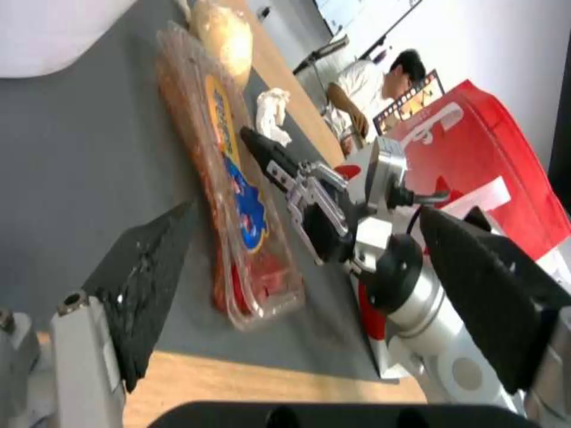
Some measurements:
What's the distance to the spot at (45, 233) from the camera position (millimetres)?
137mm.

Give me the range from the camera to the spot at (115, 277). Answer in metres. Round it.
0.08m.

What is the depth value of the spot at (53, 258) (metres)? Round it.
0.14m.

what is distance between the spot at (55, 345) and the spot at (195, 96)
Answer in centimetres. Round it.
19cm.

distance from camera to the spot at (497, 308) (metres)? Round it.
0.08m.

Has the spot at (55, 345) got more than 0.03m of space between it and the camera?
Yep.

